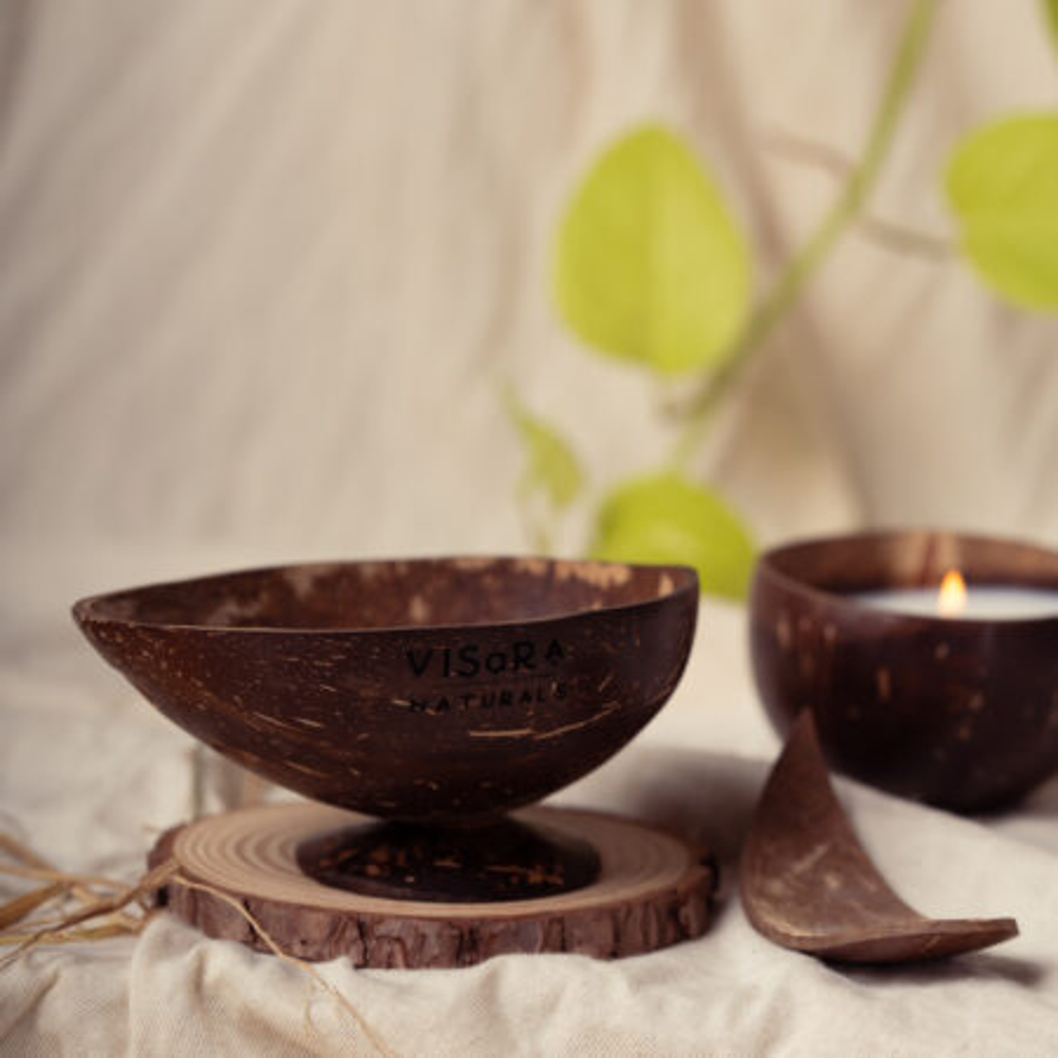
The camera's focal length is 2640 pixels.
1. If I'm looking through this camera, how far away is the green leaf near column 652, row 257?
~89.0 centimetres
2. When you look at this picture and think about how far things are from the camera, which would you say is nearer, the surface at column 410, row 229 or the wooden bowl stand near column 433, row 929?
the wooden bowl stand near column 433, row 929
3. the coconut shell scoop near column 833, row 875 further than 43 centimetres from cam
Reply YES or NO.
YES
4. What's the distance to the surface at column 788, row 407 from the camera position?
~101.0 centimetres
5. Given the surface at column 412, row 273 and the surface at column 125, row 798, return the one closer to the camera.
the surface at column 125, row 798
